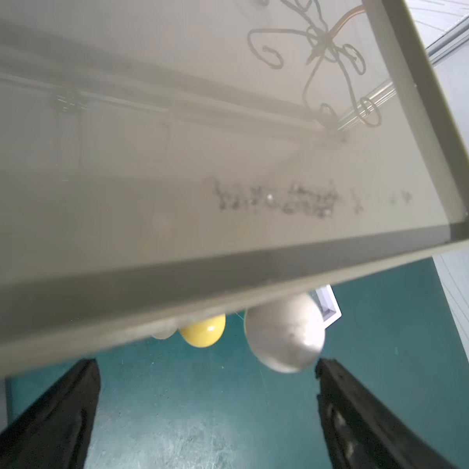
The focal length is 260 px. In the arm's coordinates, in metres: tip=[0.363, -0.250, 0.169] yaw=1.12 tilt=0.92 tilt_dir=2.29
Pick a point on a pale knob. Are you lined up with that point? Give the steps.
Pale knob: pixel (283, 336)
Where the gripper would land if lowered vertically: (126, 351)
Offset right in the image ≈ 0.016 m
Offset up in the image ≈ 0.012 m
Image right, in the arm's axes = (cos(yaw), sin(yaw)) = (cos(1.12), sin(1.12)) = (0.436, 0.900)
Image up, in the arm's axes = (-sin(yaw), cos(yaw)) = (-0.900, 0.436)
Move = offset right * image right + offset up * image up = 0.016 * (0.436, 0.900) + 0.012 * (-0.900, 0.436) = (-0.004, 0.020) m
Target = tip + move = (0.363, -0.250) + (-0.004, 0.020) = (0.359, -0.230) m
Length of the move = sqrt((-0.004)^2 + 0.020^2) = 0.02040 m
Lined up (within 0.02 m)? 0.02040 >= 0.02, so no
